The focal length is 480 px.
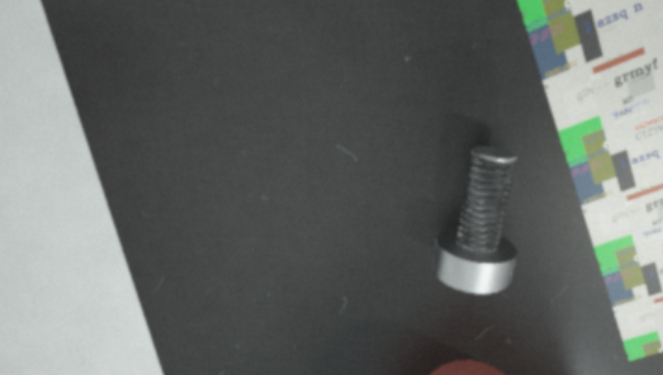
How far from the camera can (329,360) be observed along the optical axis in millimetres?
276

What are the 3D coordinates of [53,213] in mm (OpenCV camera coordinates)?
(-528, 66, 1110)

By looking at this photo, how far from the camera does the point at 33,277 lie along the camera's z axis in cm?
118.3

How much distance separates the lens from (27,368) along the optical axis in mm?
1289

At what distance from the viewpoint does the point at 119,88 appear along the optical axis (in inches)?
9.93

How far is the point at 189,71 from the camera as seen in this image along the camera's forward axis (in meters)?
0.241

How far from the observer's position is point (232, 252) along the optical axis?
26.7 cm

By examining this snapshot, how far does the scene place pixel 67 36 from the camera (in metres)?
0.251

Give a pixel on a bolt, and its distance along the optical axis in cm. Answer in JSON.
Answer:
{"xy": [479, 229], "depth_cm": 19.8}

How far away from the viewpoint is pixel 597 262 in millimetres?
215
